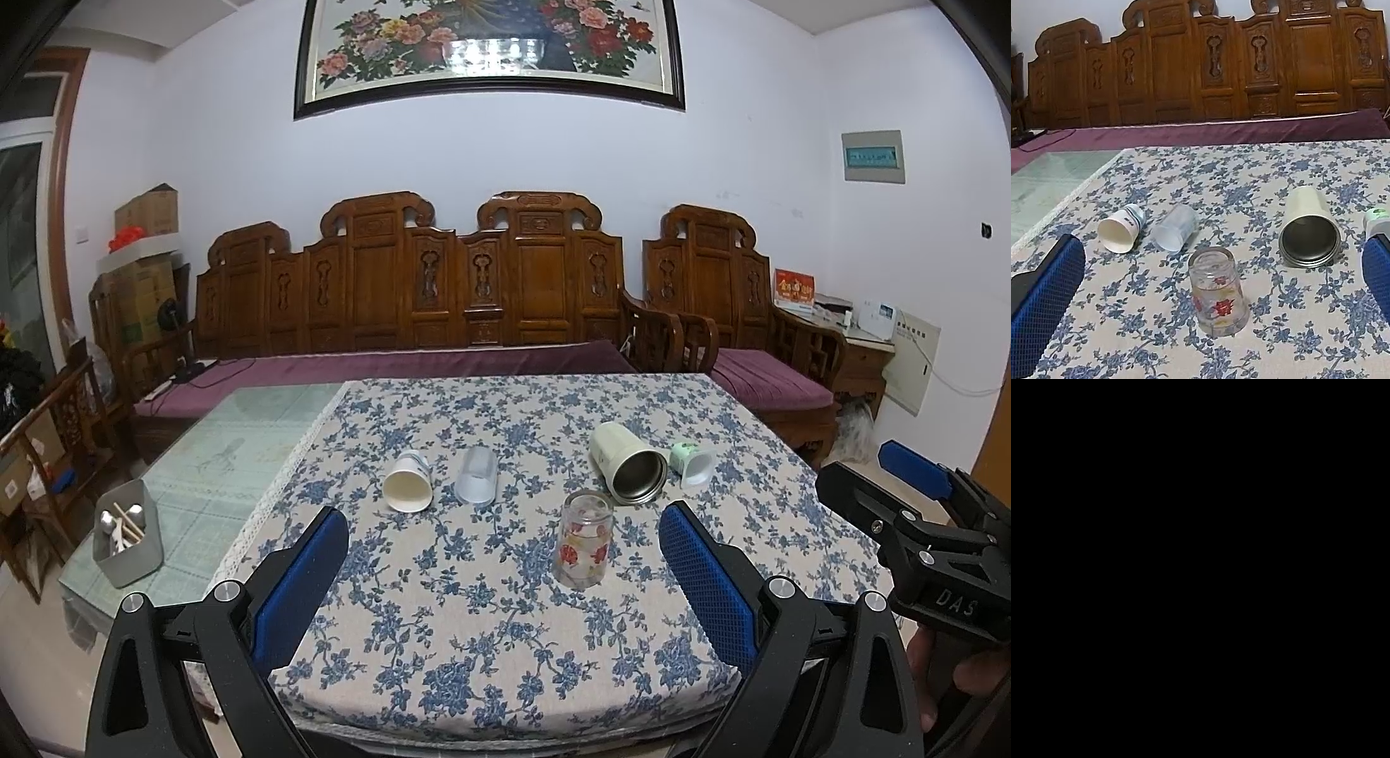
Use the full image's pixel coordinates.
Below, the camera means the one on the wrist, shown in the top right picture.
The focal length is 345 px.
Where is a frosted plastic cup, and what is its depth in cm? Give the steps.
Location: (1175, 228)
Edge pixels: (1159, 247), (1194, 210)
Size in the image = sqrt((1194 - 1159)^2 + (247 - 210)^2) = 51 px
Physical size: about 9.0 cm
Distance = focal length * physical size / size in the image = 345 * 9.0 / 51 = 60.9 cm
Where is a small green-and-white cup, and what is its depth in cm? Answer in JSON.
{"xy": [1382, 224], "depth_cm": 46.7}
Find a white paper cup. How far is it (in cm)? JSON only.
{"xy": [1120, 228], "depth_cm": 56.5}
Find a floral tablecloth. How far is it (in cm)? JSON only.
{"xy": [1282, 369], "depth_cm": 32.3}
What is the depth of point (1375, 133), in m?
1.224
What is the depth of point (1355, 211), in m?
0.600
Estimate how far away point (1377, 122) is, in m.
1.313
